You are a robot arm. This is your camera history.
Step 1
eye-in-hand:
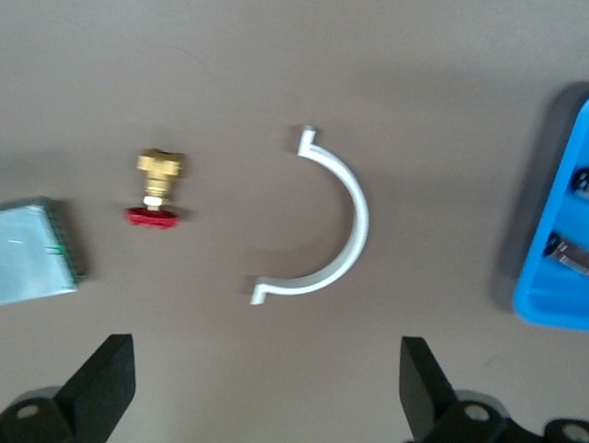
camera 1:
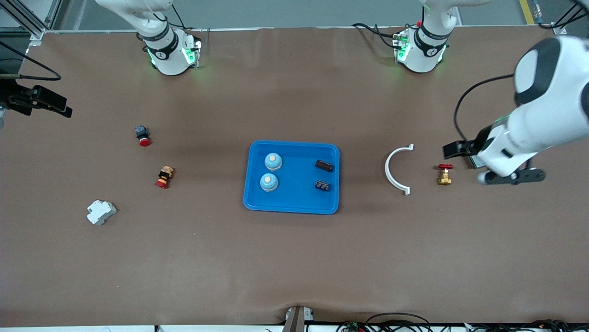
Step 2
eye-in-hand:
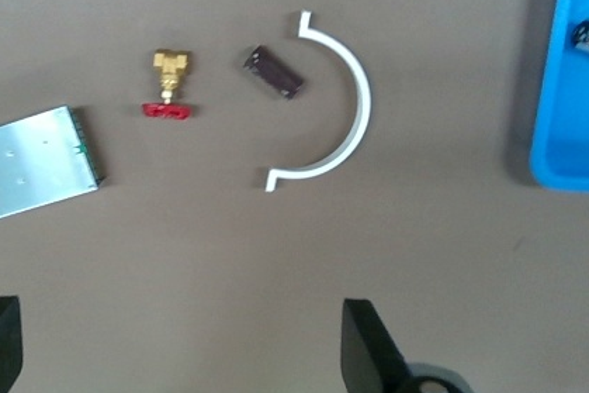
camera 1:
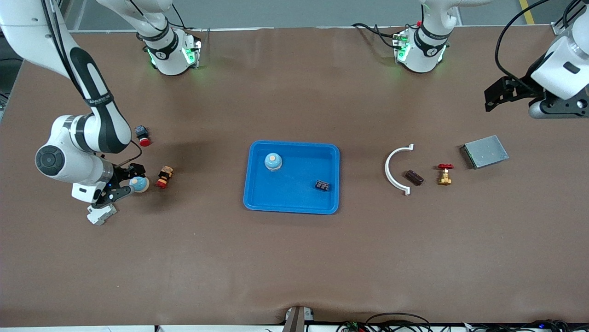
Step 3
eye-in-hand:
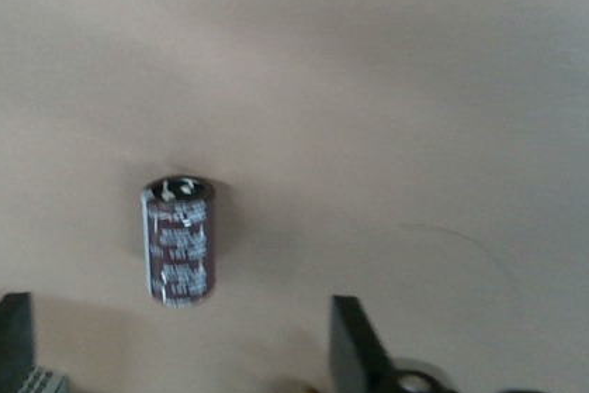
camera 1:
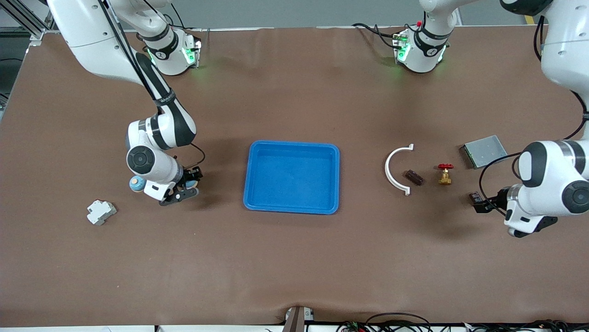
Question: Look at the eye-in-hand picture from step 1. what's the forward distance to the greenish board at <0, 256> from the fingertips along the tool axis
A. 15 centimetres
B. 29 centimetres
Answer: B. 29 centimetres

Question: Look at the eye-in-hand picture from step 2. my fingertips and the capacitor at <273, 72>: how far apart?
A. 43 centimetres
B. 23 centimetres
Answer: A. 43 centimetres

